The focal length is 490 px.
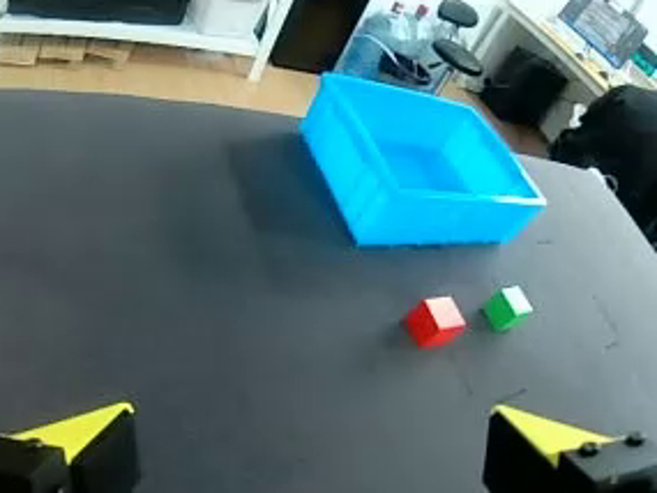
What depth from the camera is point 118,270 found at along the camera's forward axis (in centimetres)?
30.1

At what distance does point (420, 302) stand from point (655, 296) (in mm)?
538

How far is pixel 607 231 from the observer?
0.726 metres

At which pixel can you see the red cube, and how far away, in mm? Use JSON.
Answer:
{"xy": [432, 325], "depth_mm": 364}

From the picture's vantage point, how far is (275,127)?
1.601 ft

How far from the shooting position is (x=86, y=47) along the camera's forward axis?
5.002ft

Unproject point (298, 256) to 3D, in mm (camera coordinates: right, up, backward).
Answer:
(-24, -8, -382)

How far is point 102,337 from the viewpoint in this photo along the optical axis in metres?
0.266

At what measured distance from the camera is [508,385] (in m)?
0.386

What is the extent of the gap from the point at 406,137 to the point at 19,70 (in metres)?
1.500

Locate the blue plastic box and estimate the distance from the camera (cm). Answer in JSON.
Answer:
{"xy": [448, 224], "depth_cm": 44.8}

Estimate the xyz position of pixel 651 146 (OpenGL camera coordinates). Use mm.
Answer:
(1280, 387, -1584)

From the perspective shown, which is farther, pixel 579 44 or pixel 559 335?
pixel 579 44

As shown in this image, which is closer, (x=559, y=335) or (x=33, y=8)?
(x=559, y=335)

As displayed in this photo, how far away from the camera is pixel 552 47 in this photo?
7.777ft

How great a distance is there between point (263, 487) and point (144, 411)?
81 millimetres

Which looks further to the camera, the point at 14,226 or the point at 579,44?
the point at 579,44

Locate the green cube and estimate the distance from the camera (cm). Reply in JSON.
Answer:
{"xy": [508, 307], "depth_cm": 41.8}

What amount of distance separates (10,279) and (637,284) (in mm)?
802

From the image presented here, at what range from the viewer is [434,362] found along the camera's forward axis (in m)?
0.368
